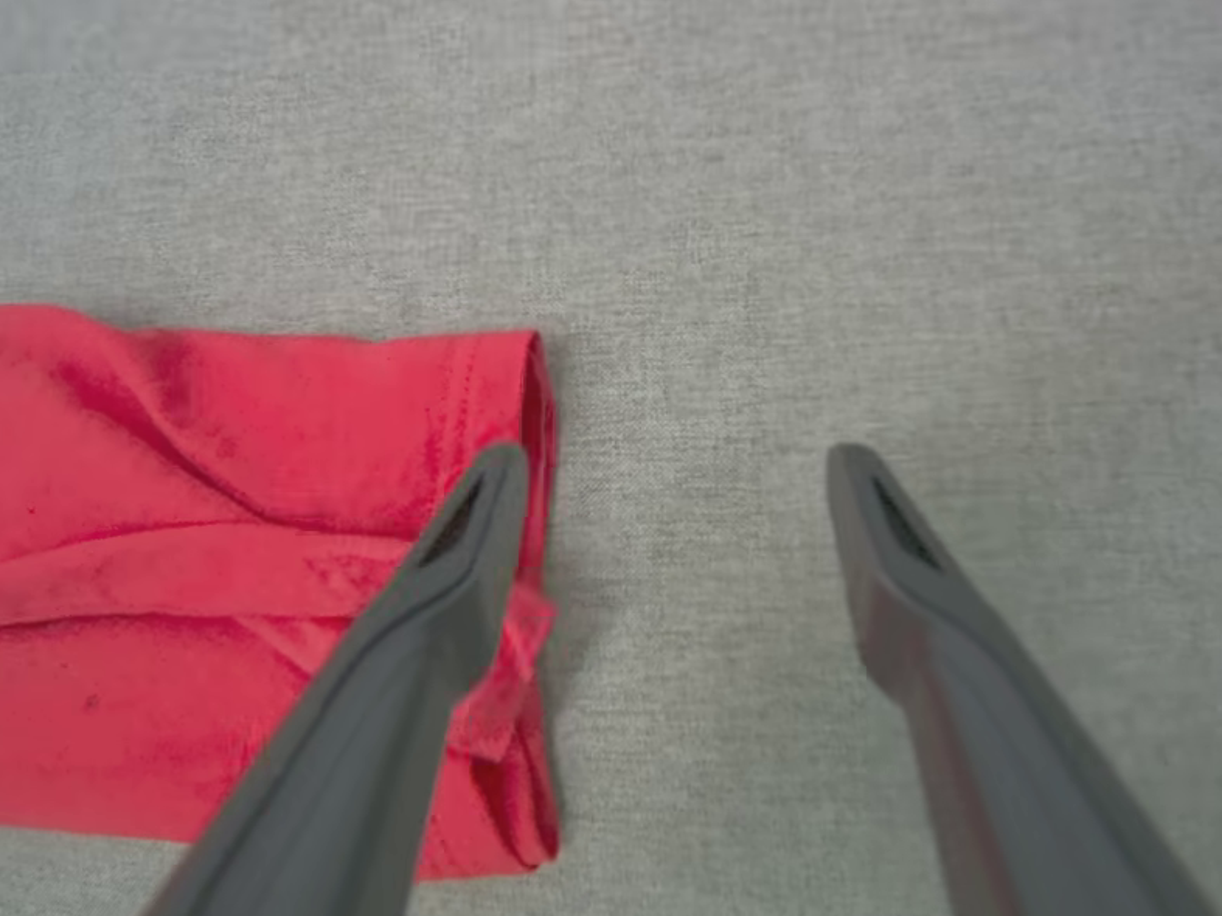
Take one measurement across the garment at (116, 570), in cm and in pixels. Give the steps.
True size ≈ 12.4 cm
Edges: (103, 833), (129, 332)
Apparent size = √((129 - 103)² + (833 - 332)²) = 502 px
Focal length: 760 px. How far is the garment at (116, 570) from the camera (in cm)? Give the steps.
Distance from the camera = focal length × true size / apparent size = 760 × 12.4 / 502 = 18.8 cm
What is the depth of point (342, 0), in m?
0.208
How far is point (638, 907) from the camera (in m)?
0.161
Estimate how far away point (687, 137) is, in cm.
18.0
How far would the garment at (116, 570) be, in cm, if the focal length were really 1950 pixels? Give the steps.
Distance from the camera = focal length × true size / apparent size = 1950 × 12.4 / 502 = 48.2 cm
